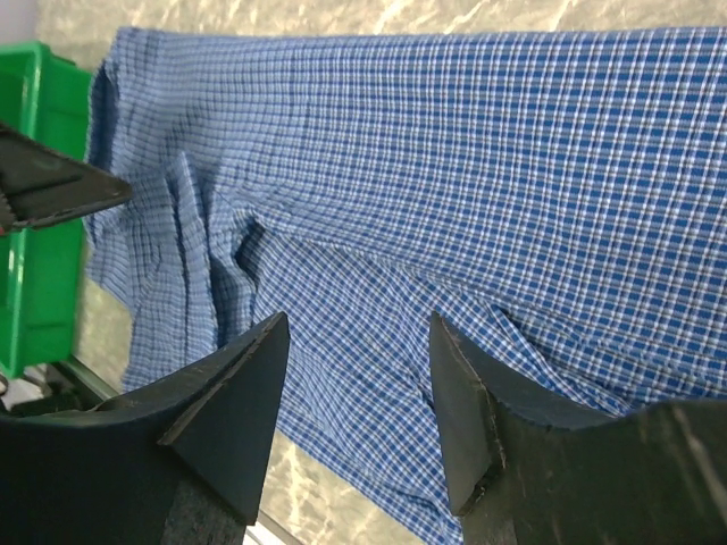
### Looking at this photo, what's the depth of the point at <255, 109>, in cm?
It's roughly 33.7 cm from the lens.

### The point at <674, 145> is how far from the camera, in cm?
Roughly 19.1 cm from the viewpoint.

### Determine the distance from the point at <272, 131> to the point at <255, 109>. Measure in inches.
Roughly 1.1 in.

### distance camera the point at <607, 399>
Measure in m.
It's about 0.203 m away.

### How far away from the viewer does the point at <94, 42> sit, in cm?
51.2 cm, roughly.

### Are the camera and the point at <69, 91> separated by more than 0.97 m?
no

